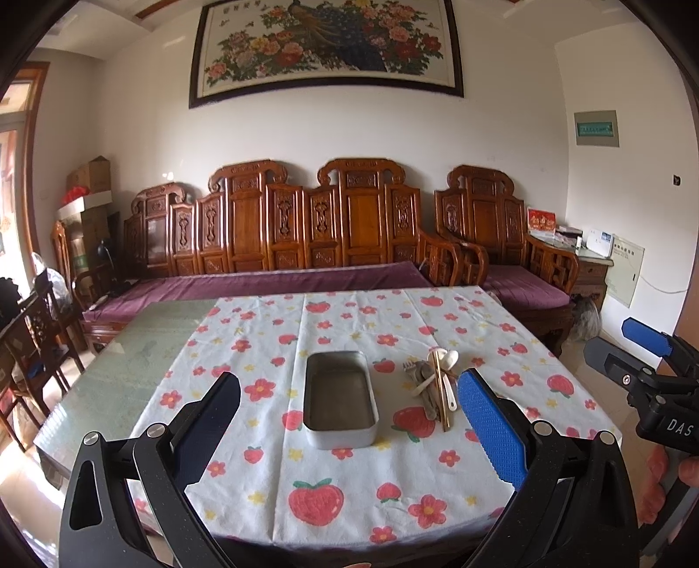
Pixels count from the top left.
distance from camera to the surface at (273,226)? [millimeters] A rough figure will do. Answer in a sentence.
Answer: I'd say 1515mm.
depth from camera for the surface at (554,311)
[millimeters] A rough figure will do. Answer in a sentence.
Answer: The surface at (554,311) sits about 1105mm away.
Please estimate how far the surface at (401,81) lies from the surface at (469,225). [millimeters] A rough figure will do. Tell me briefly.
Answer: 1035mm or so.
